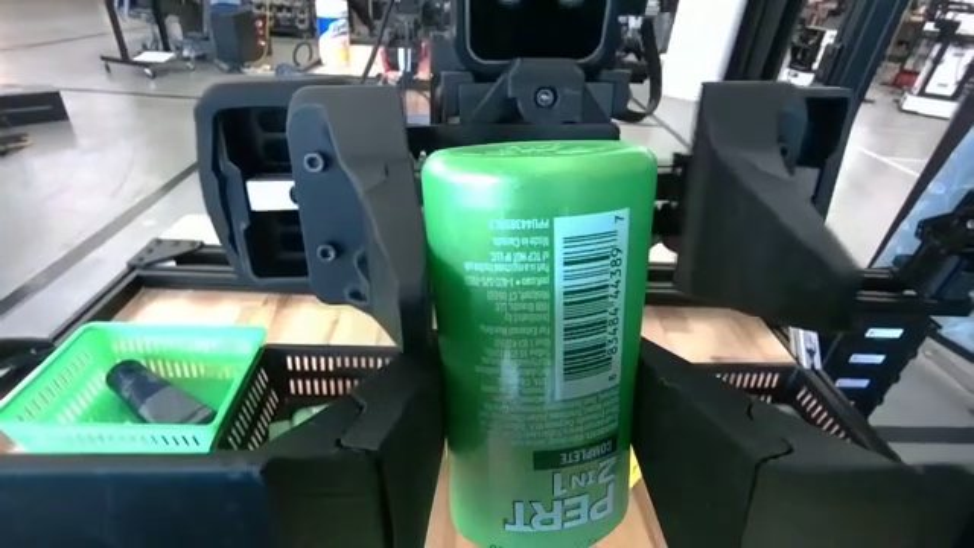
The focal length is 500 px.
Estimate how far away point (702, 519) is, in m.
0.07
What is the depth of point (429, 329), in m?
0.09
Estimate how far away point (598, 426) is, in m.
0.09
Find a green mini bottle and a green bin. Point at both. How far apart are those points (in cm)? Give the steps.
Green mini bottle: pixel (539, 206), depth ≈ 7.2 cm
Green bin: pixel (190, 356), depth ≈ 42.7 cm
Difference across the image ≈ 28.0 cm
Depth difference = 42.7 − 7.2 = 35.5 cm
Distance = √(difference across the image² + depth difference²) = √(28.0² + 35.5²) = 45.2 cm
